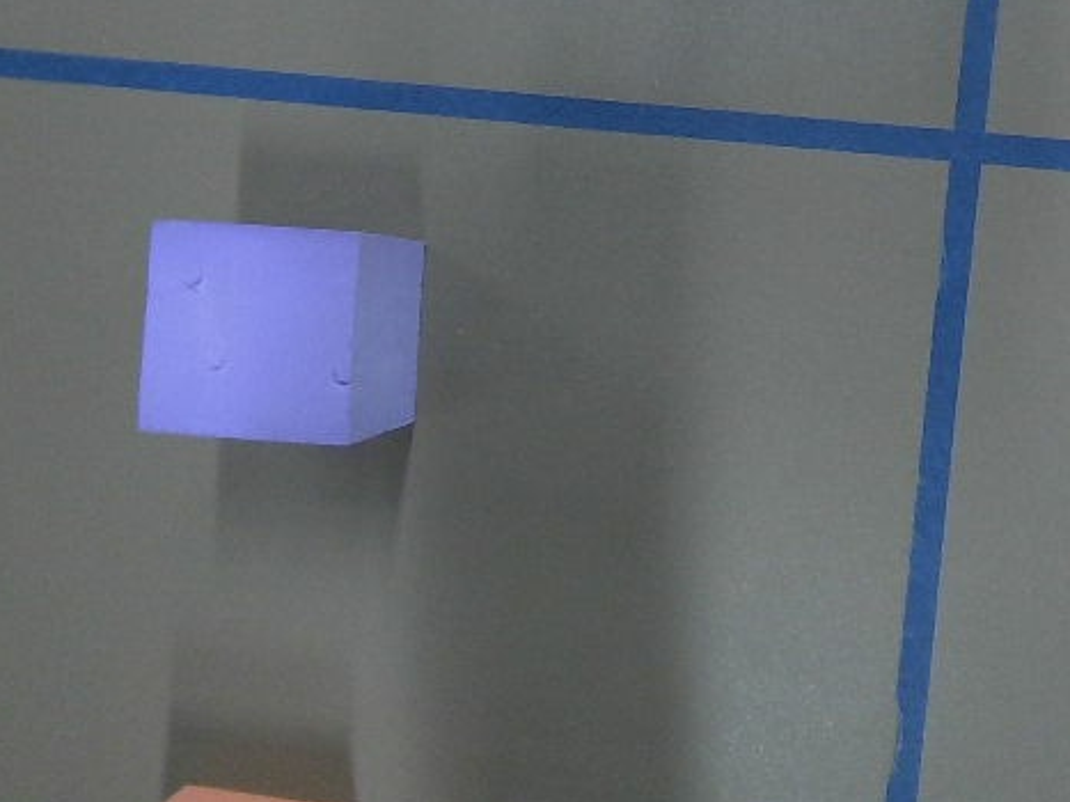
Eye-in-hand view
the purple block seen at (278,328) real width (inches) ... 3.2
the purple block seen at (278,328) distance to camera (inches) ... 11.6
